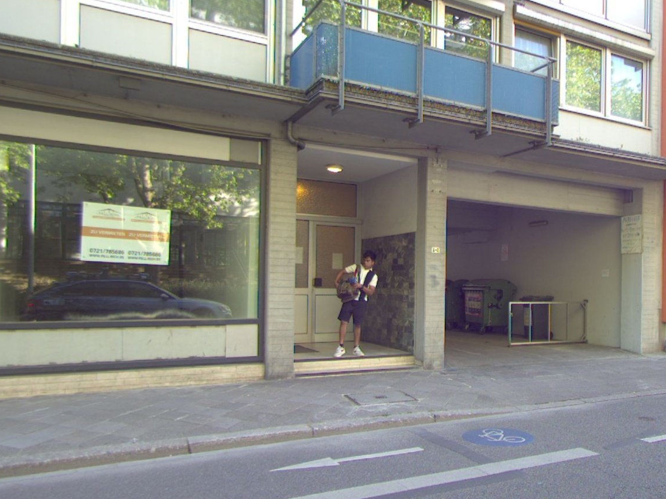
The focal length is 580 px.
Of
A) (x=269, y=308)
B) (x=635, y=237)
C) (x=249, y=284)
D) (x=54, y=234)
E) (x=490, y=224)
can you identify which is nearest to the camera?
(x=269, y=308)

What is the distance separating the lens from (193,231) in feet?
45.9

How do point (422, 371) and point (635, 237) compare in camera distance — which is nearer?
point (422, 371)

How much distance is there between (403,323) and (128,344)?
14.0ft

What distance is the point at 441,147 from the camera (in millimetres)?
9528

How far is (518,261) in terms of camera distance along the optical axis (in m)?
15.1

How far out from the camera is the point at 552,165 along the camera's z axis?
10.4 metres

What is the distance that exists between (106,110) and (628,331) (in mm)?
10259

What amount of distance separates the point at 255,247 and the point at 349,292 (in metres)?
1.65

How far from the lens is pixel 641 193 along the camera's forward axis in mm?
11326

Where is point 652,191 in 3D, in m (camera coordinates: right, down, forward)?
(6.77, -1.21, 11.44)

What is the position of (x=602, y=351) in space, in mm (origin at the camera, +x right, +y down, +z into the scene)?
(5341, 1951, 10751)

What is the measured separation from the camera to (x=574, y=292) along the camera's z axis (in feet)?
42.9

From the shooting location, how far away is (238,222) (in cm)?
932

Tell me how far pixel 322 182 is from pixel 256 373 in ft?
14.3

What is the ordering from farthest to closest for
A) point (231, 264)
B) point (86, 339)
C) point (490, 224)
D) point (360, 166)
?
1. point (490, 224)
2. point (360, 166)
3. point (231, 264)
4. point (86, 339)

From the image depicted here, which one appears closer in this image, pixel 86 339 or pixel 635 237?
pixel 86 339

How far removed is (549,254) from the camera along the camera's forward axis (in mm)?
13998

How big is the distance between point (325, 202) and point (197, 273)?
146 inches

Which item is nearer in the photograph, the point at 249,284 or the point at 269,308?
the point at 269,308

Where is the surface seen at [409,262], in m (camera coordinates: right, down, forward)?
(1.29, 0.21, 9.60)

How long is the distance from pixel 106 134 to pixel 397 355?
5.16m

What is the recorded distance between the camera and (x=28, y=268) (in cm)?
1933
